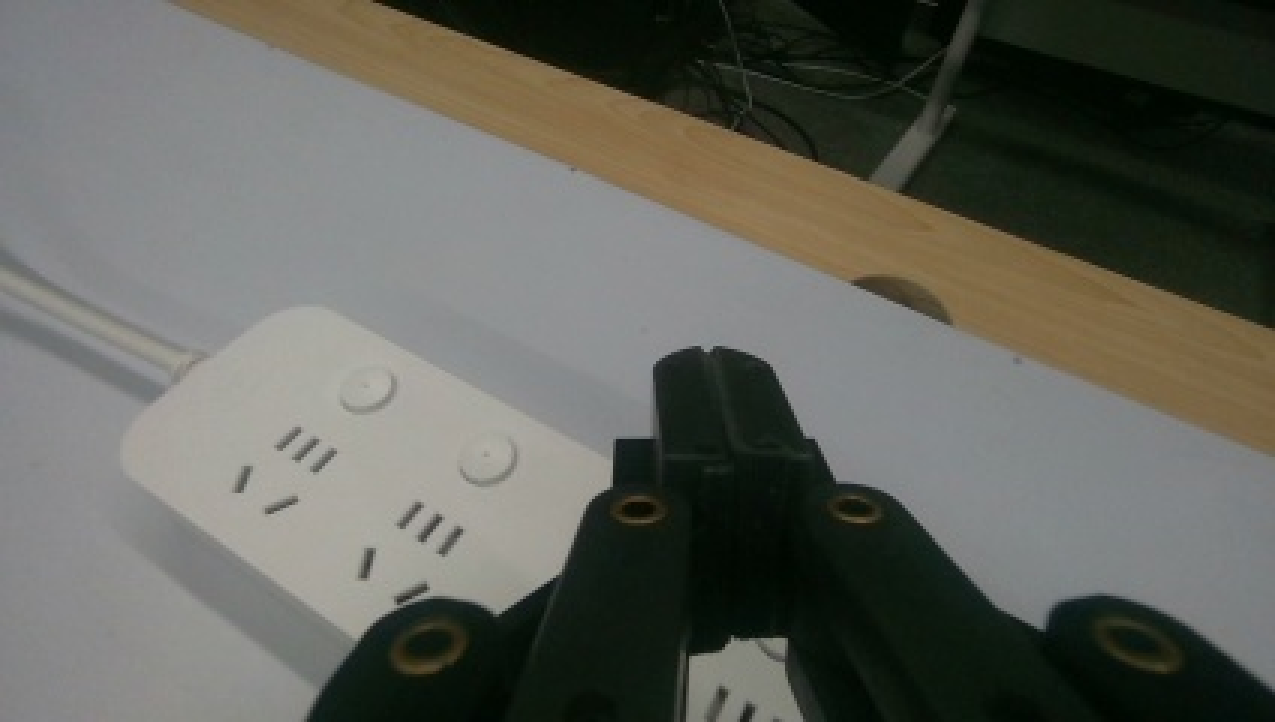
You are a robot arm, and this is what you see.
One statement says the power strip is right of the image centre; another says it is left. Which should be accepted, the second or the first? the second
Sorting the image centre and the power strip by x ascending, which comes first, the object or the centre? the object
